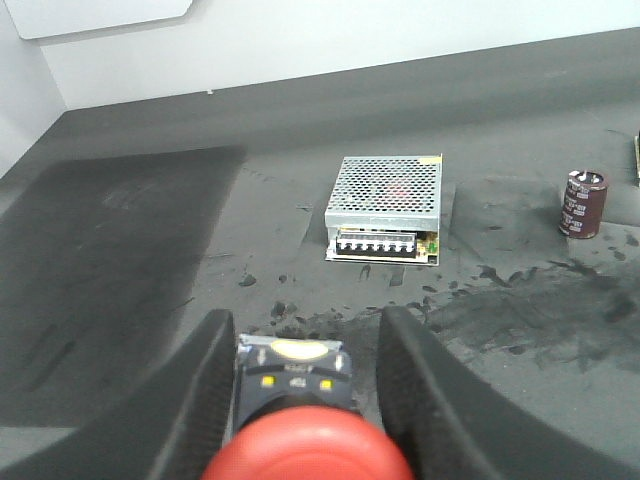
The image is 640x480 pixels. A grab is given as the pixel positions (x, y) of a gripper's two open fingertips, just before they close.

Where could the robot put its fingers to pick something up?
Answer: [[548, 204], [617, 215]]

